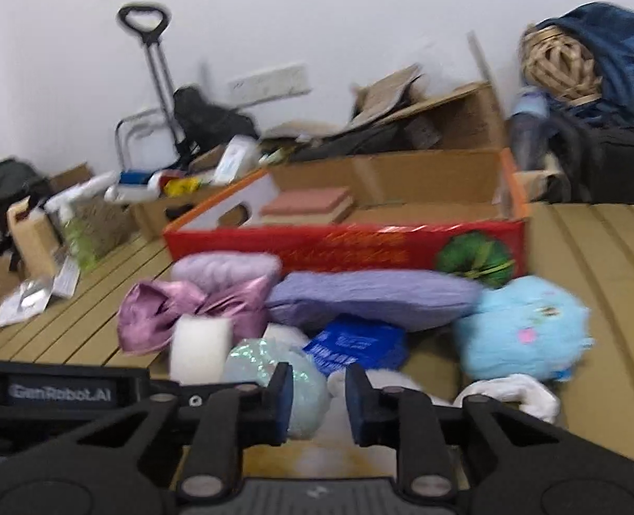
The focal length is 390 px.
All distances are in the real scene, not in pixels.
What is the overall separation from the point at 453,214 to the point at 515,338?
0.870ft

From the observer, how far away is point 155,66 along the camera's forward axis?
866mm

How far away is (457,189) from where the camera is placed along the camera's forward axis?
17.83 inches

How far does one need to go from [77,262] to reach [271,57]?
0.77 metres

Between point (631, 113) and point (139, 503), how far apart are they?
0.94 meters

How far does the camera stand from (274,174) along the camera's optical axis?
54.2 cm

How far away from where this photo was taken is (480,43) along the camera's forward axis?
2.648ft

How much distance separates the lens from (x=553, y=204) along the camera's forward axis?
1.358 ft

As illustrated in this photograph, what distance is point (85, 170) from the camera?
135.2cm

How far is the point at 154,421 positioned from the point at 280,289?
0.651 ft

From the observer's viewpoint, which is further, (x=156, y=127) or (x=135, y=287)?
(x=156, y=127)

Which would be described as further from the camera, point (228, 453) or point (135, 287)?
point (135, 287)

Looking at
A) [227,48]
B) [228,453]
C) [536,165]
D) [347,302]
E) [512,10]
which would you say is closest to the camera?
[228,453]

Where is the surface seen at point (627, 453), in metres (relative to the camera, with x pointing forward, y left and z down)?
(0.131, -0.159, 0.096)

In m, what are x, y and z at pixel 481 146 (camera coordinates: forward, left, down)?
(0.575, -0.266, -0.182)

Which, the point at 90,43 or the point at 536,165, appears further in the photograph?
the point at 90,43

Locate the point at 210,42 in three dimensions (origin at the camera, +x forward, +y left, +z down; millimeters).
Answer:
(1015, 317, -652)

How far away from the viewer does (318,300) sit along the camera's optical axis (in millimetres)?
248

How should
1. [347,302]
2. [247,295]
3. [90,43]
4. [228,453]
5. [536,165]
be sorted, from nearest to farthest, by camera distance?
[228,453], [347,302], [247,295], [536,165], [90,43]

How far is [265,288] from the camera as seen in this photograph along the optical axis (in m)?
0.28

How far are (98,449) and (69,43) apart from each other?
64.69 inches

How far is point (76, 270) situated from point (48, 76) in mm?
1236

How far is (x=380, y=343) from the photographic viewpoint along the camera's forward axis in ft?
0.73
